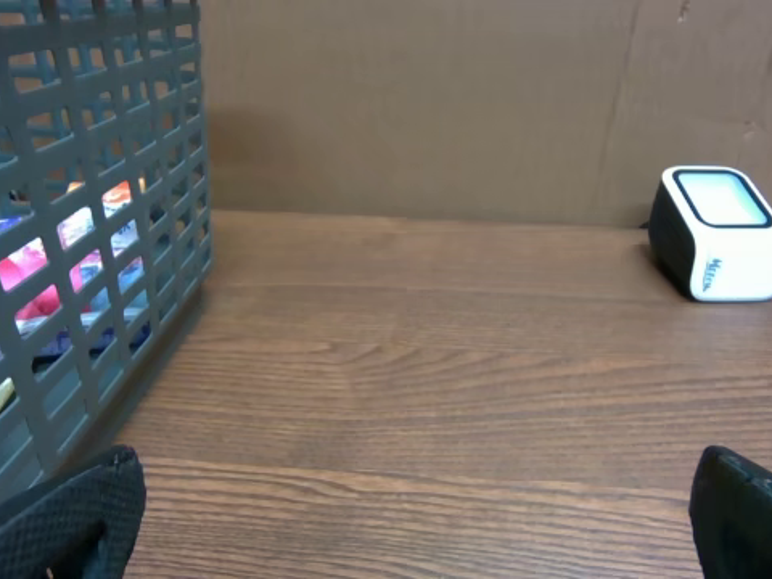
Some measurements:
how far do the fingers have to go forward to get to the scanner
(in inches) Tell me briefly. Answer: 13.8 inches or so.
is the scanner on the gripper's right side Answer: Yes
